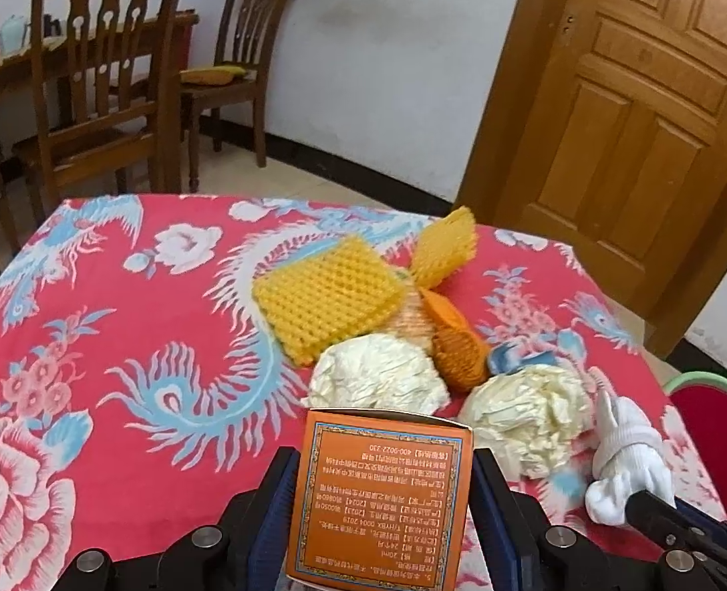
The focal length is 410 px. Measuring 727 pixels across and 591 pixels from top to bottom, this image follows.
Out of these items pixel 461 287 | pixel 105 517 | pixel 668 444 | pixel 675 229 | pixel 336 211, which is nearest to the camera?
pixel 105 517

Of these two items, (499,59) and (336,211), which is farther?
(499,59)

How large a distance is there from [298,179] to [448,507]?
6.006 feet

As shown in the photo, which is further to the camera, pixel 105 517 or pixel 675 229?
pixel 675 229

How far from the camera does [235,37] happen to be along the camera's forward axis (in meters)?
1.582

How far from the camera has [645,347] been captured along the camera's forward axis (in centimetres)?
126.8

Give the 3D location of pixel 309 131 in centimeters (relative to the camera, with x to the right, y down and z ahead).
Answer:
(-24.8, -75.0, 176.8)

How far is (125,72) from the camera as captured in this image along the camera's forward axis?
2.645 feet

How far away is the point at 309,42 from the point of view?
5.059 ft

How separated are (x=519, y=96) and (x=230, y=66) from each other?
48.72 inches

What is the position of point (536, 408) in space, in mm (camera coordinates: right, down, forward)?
(86, 54, 186)

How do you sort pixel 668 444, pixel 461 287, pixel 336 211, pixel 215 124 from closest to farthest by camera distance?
pixel 668 444 < pixel 461 287 < pixel 336 211 < pixel 215 124

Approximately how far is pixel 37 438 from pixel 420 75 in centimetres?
155.3

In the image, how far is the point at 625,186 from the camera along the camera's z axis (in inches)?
50.34

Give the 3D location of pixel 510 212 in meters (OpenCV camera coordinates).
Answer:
(0.600, -0.356, 1.611)

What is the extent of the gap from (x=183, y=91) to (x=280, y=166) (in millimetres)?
641

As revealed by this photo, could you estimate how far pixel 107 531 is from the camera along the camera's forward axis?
0.141 meters

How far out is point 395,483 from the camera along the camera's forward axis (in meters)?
0.092

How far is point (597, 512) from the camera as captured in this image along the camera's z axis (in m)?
0.162

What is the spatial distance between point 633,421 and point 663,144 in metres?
1.448

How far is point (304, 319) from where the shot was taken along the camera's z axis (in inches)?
9.65

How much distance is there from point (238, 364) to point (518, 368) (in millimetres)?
162

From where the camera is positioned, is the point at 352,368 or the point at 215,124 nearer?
the point at 352,368
